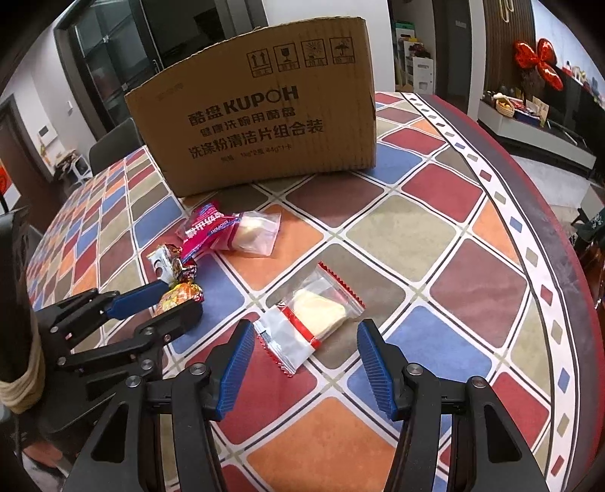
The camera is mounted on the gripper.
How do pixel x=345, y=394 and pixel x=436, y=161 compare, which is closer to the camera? pixel x=345, y=394
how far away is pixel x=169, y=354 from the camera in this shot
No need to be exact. approx. 0.14 m
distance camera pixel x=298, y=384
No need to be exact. approx. 0.12 m
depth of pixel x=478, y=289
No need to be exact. approx. 0.13 m
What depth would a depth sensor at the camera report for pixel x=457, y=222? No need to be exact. approx. 0.16 m
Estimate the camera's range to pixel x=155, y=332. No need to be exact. approx. 0.10 m
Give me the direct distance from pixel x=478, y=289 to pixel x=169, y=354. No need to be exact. approx. 0.23 m
